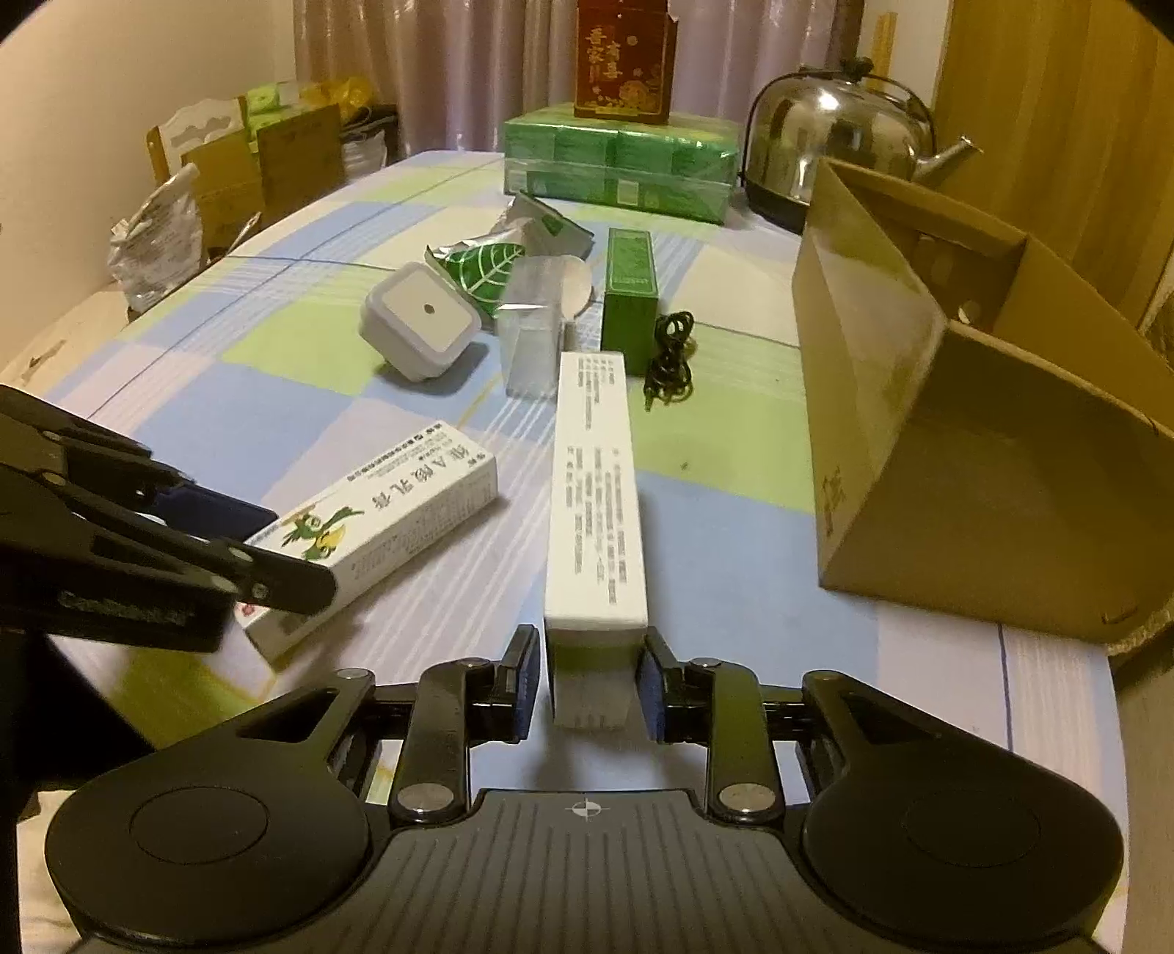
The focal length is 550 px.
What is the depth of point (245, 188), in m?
0.940
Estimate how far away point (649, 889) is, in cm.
4.4
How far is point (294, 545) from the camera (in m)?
0.188
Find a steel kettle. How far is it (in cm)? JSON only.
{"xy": [836, 139], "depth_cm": 47.8}
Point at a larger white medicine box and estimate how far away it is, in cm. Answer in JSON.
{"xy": [593, 498], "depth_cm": 13.7}
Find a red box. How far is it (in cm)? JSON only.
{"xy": [623, 59], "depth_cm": 46.4}
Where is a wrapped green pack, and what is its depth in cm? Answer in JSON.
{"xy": [621, 164], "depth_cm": 51.7}
